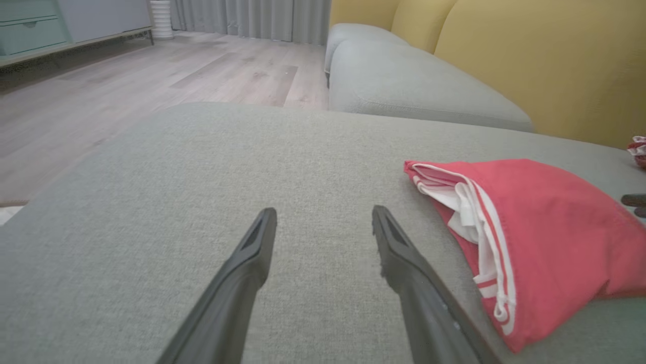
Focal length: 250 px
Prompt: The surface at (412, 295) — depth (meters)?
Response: 0.070 meters

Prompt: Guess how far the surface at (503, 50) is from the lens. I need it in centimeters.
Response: 90.5 centimeters

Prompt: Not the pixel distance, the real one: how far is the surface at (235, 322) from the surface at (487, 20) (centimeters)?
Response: 144.7 centimeters

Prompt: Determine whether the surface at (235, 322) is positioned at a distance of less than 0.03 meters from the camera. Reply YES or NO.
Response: NO

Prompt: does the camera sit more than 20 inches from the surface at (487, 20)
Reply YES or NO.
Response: YES

